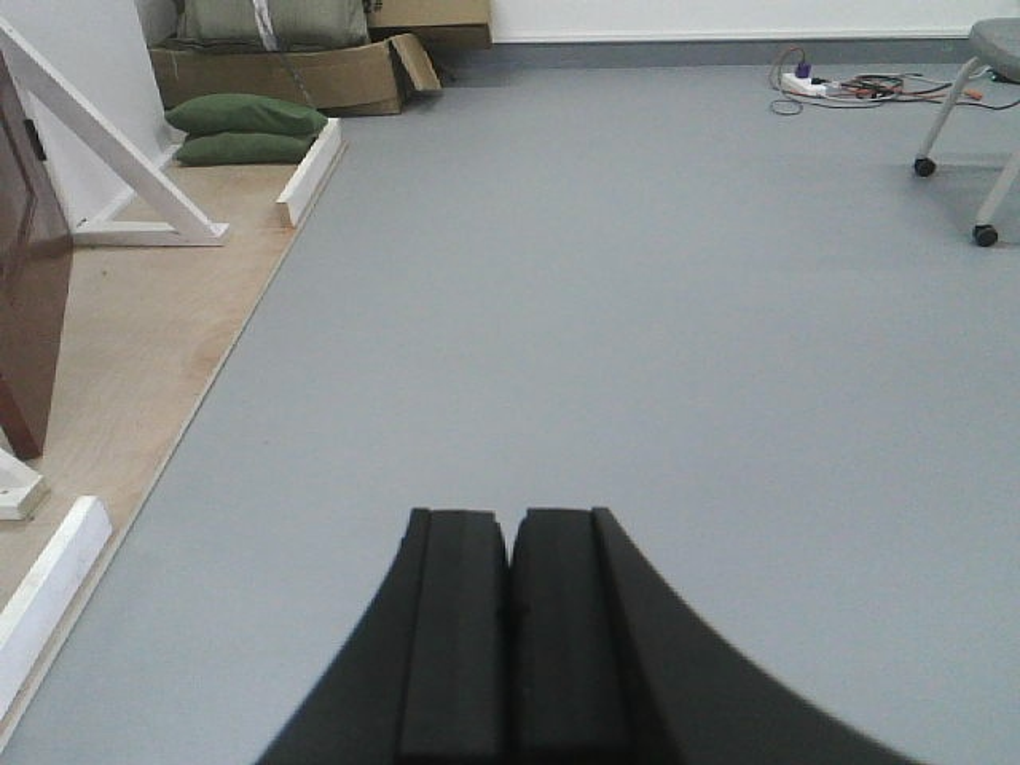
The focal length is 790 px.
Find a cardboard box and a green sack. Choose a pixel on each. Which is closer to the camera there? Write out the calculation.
Cardboard box: at (370, 78), depth ≈ 287.4 cm
Green sack: at (220, 112), depth ≈ 249.5 cm
Compare the depths: 249.5 < 287.4
Closer to the camera: green sack
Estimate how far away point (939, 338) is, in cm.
171.4
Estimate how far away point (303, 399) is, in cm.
159.6
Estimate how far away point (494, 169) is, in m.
2.53
